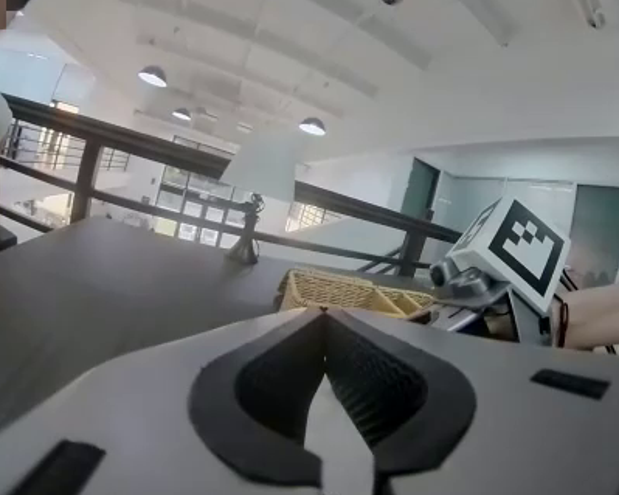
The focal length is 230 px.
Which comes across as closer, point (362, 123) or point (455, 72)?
point (455, 72)

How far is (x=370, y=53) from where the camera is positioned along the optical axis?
2.757m

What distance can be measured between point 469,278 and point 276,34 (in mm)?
4544

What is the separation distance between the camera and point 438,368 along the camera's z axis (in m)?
0.061

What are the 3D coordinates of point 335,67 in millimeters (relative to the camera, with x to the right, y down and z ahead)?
(442, -3205, 3390)

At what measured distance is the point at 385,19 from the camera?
202.5cm

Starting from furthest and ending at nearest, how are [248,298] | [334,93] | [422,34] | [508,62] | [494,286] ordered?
[334,93] > [422,34] > [508,62] > [248,298] > [494,286]

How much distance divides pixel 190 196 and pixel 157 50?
11.785ft

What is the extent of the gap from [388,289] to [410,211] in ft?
12.620

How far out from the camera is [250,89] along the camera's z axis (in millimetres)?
4641

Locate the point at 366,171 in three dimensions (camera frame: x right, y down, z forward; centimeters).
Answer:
(113.7, -148.4, 436.1)

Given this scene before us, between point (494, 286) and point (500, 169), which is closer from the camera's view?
point (494, 286)

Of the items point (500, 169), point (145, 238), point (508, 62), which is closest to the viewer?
point (145, 238)

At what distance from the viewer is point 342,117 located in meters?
4.777

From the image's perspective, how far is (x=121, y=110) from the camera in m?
4.148

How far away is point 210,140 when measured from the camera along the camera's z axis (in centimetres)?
600.9

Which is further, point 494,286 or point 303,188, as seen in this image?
point 303,188

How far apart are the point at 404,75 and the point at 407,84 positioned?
0.566ft

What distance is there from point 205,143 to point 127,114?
222.7cm

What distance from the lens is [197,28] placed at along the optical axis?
9.295 feet

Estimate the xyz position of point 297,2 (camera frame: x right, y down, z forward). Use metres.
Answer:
(-0.237, -3.237, 2.082)

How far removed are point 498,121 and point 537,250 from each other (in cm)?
290.2

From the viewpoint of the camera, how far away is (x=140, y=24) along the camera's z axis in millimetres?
2572
